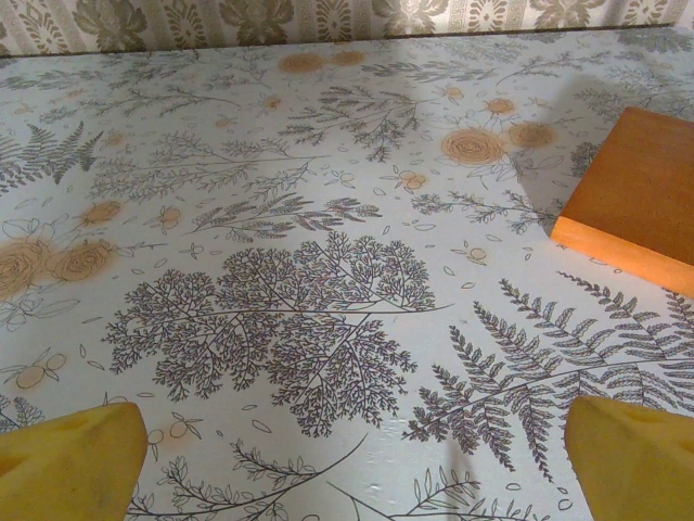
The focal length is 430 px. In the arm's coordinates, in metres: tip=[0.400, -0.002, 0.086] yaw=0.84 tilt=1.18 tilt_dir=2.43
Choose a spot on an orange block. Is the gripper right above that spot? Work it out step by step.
Orange block: at (634, 195)
Spot straight below the gripper: (366, 502)
Gap right in the image ≈ 0.142 m
Gap up in the image ≈ 0.129 m
Image right, in the arm's axes = (cos(yaw), sin(yaw)) = (cos(0.84), sin(0.84)) = (0.667, 0.745)
Image up, in the arm's axes = (-sin(yaw), cos(yaw)) = (-0.745, 0.667)
Move = gap right × image right + gap up × image up = 0.142 × (0.667, 0.745) + 0.129 × (-0.745, 0.667) = (-0.001, 0.192) m
Target = tip + move = (0.400, -0.002) + (-0.001, 0.192) = (0.399, 0.190) m
Length of the move = √((-0.001)² + 0.192²) = 0.192 m
Lined up (within 0.02 m)? 0.192 ≥ 0.02, so no
